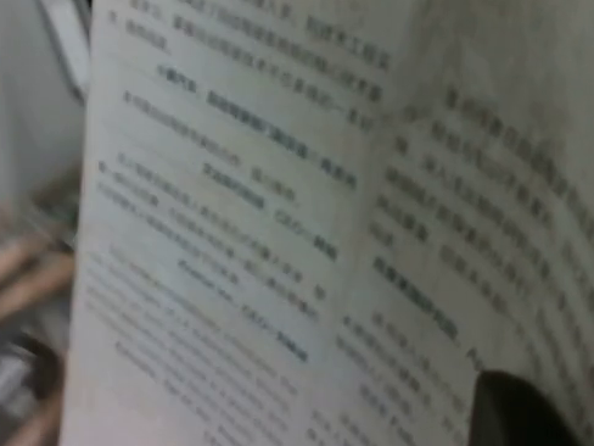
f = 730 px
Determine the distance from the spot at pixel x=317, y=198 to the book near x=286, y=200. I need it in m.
about 0.006 m

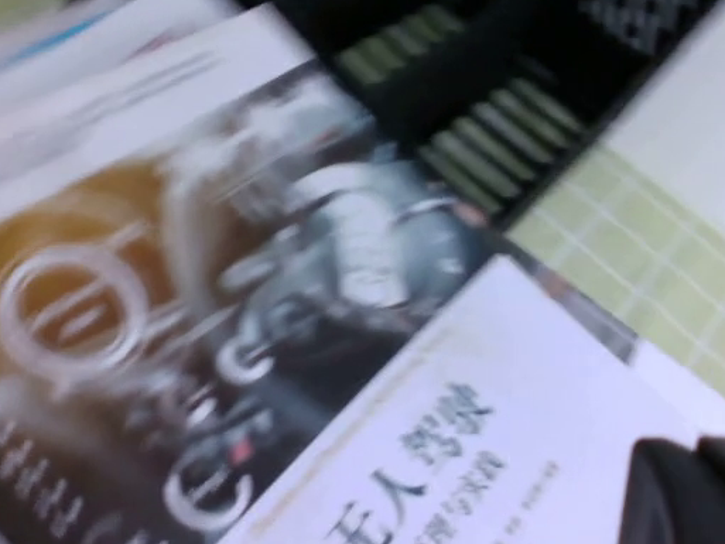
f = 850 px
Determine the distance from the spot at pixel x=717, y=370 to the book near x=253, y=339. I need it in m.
about 0.321 m

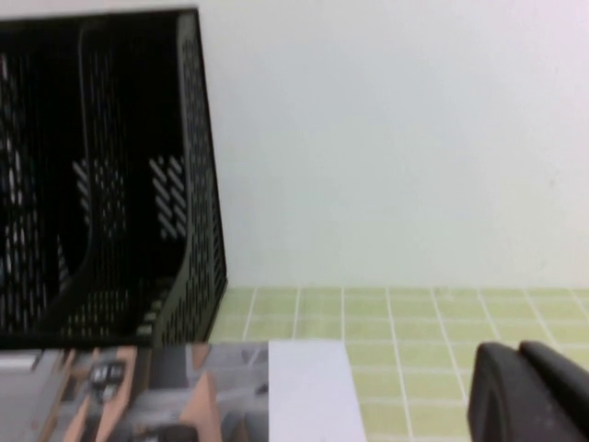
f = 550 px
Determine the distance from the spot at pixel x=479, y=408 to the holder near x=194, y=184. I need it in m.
about 0.370 m

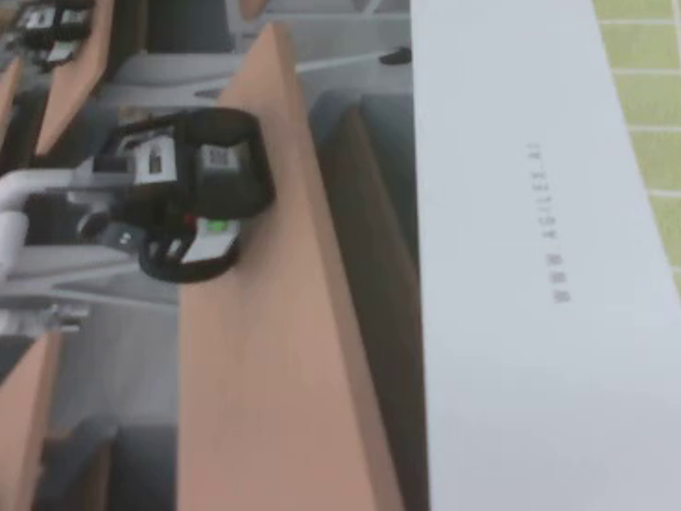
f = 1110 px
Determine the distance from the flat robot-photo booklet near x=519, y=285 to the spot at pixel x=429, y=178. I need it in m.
about 0.031 m

